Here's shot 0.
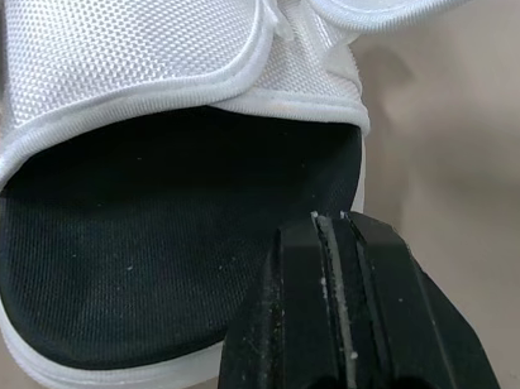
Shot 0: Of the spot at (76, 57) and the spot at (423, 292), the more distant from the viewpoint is the spot at (76, 57).
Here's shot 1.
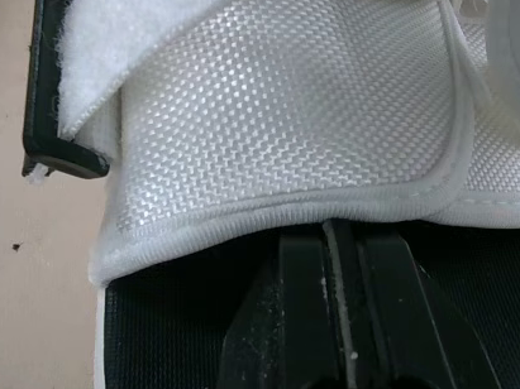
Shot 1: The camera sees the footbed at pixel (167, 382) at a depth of 3 inches.
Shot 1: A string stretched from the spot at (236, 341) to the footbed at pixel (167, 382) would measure 1 inch.
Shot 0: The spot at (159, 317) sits 4 inches from the camera.
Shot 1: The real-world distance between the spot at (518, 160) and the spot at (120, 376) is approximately 3 inches.
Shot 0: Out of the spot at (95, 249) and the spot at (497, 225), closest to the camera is the spot at (95, 249).
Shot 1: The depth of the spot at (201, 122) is 3 inches.
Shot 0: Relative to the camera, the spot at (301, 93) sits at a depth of 5 inches.
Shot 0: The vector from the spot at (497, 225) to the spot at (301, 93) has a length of 3 inches.
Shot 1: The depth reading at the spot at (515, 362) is 4 inches.
